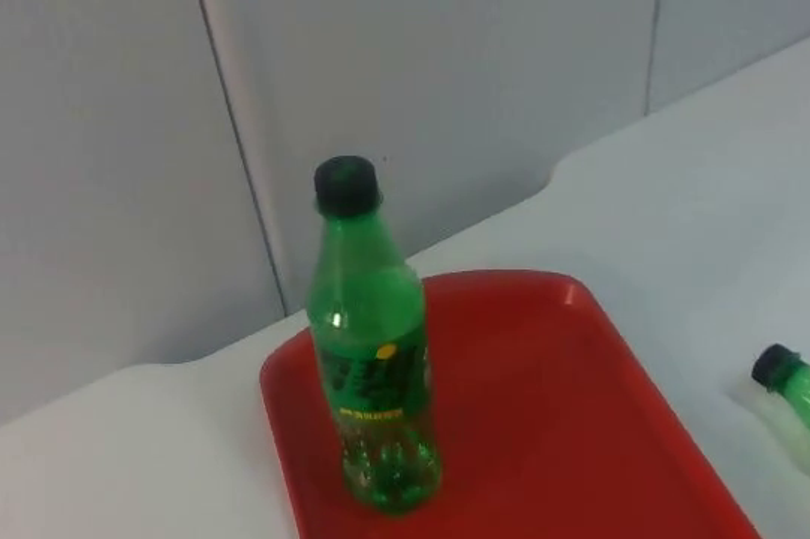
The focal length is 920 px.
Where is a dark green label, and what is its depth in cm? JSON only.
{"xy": [378, 382], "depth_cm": 48.5}
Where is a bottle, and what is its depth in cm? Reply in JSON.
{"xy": [367, 300], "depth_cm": 45.9}
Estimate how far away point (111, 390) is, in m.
0.68
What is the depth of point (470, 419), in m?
0.63
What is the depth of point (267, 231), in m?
0.70
